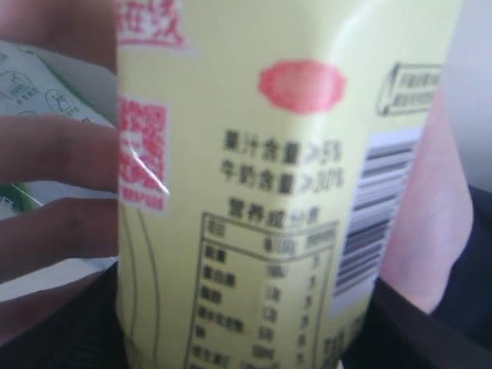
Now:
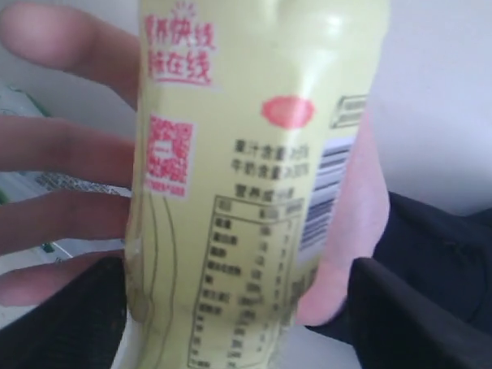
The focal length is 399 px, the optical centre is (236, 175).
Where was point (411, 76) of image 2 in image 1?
[484, 32]
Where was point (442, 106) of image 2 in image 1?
out of view
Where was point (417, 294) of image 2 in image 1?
on the gripper
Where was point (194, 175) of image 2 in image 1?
moved
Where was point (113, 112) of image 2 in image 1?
hidden
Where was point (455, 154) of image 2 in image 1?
out of view
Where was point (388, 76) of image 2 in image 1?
[456, 32]
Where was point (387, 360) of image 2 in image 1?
on the gripper
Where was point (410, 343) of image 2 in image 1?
on the gripper
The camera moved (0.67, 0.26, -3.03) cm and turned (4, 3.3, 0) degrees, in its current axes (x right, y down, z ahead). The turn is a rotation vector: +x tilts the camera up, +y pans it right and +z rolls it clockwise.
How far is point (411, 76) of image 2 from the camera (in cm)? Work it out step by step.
Match in image 1: (484, 32)
Lens distortion: small
Corrected for the turn = (484, 32) rotated by (-4, -3.3, 0) degrees = (448, 67)
Parallax in x = 448 - 411 = 37 px
Pixels from centre = 448 - 236 = 212 px
Depth = (focal length * move right - pixels from centre * move ahead) / parallax = (399 * 0.67 - 212 * (-3.03)) / 37 = (267.33 - (-642.36)) / 37 = 909.69 / 37 = 24.6 cm
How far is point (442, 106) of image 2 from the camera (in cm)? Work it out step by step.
Match in image 1: out of view, so can't triangulate
Depth: about 25.2 cm
